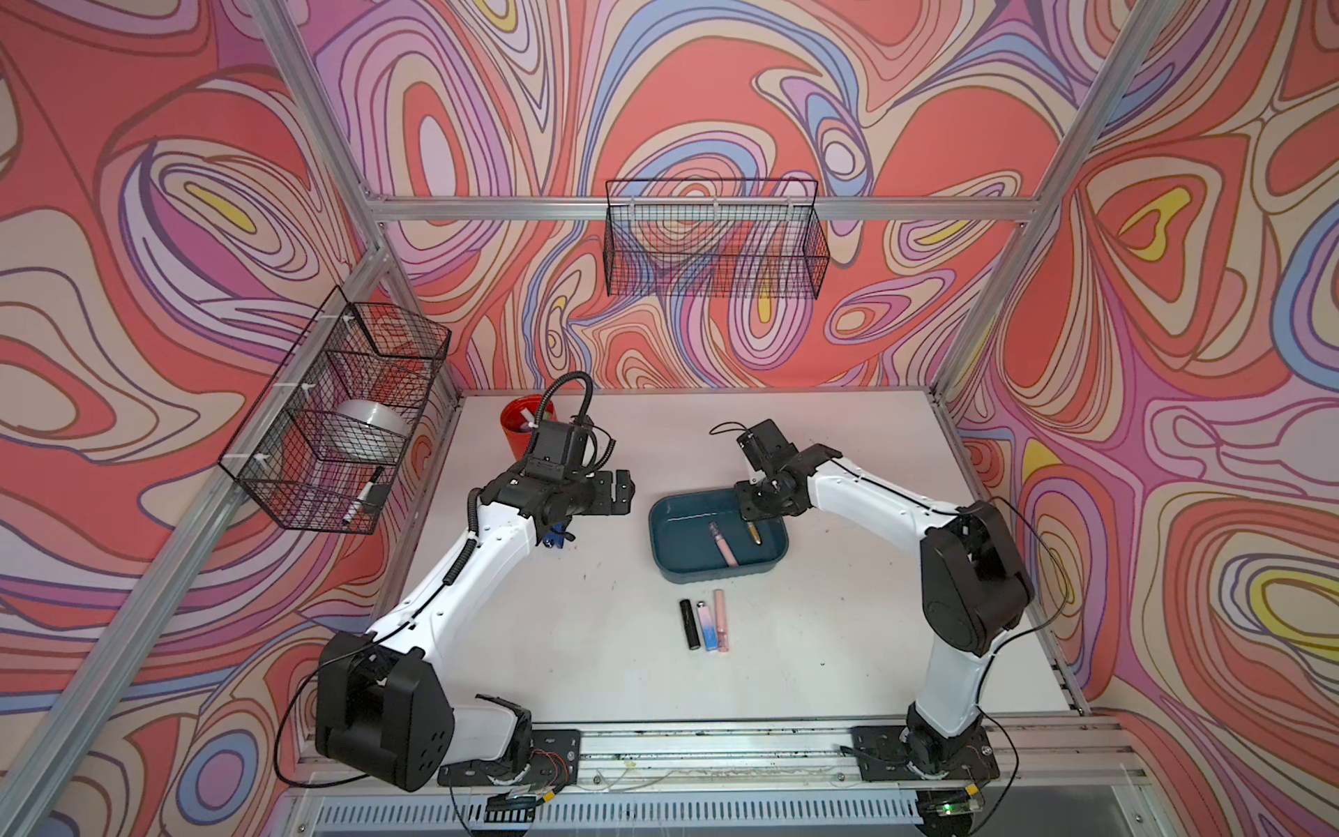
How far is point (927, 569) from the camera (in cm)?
50.2
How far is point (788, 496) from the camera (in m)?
0.69
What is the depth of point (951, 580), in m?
0.49
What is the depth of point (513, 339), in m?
1.15
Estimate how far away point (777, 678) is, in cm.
82.6
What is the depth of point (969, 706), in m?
0.60
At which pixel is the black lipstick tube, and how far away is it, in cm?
(691, 630), 85.8 cm
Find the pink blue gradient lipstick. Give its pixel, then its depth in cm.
(709, 630), 85.7 cm
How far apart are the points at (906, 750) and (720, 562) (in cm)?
39.7
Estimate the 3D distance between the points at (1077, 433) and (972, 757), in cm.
53.6
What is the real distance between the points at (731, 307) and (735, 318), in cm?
2.8
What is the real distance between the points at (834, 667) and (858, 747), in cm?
11.8
